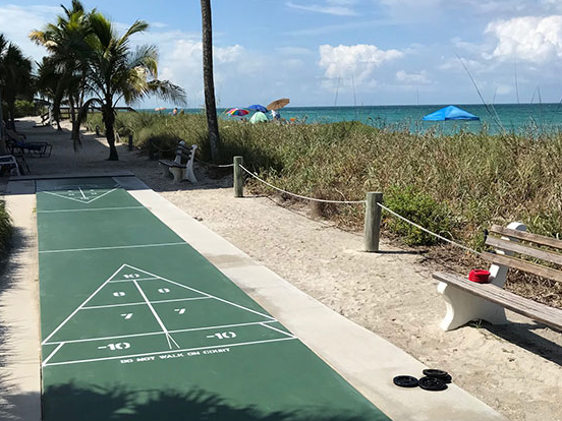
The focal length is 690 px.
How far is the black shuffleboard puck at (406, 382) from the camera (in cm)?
560.9
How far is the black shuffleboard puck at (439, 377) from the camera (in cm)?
569.1
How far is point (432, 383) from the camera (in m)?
5.562
